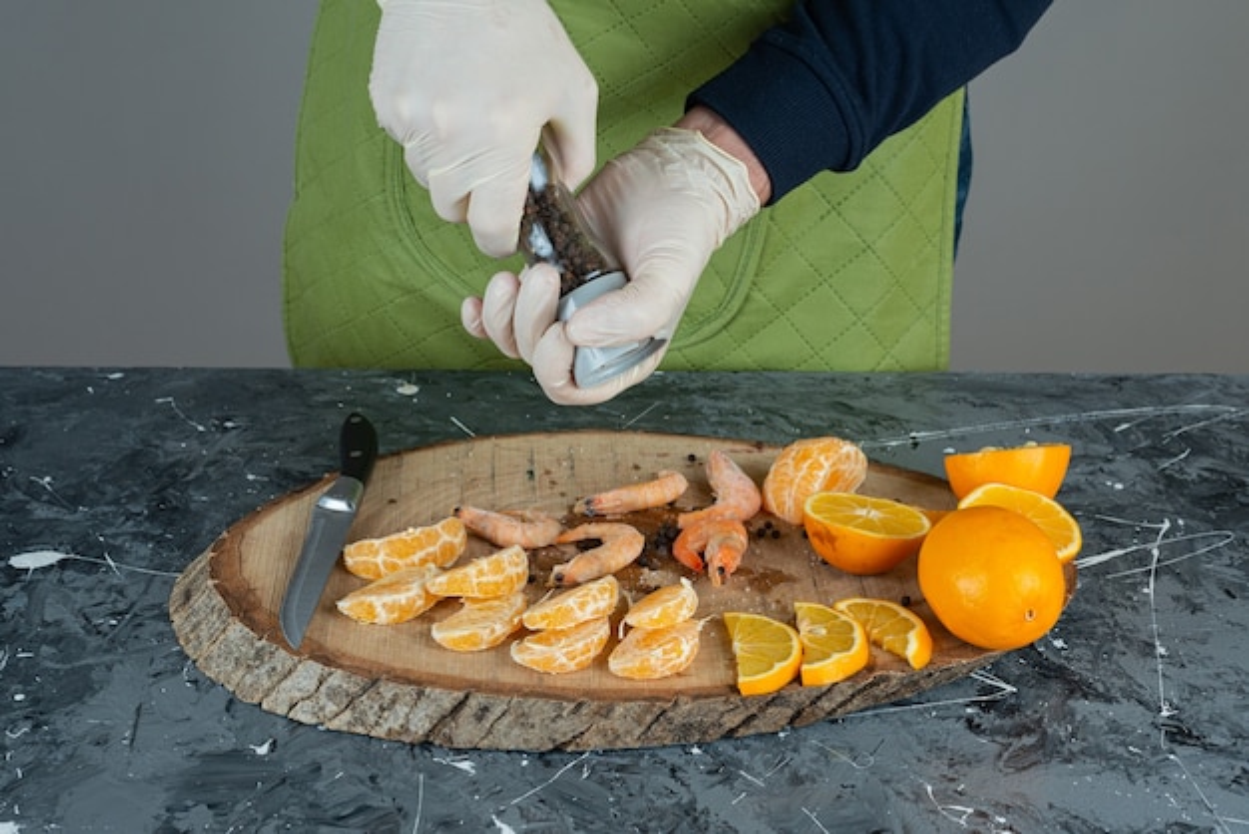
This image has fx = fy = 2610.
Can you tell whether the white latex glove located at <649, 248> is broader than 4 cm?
Yes.
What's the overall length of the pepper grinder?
13 cm.
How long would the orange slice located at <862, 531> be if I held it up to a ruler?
7 cm.
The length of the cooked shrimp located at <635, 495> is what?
7 cm.
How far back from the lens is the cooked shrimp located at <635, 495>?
149 cm.
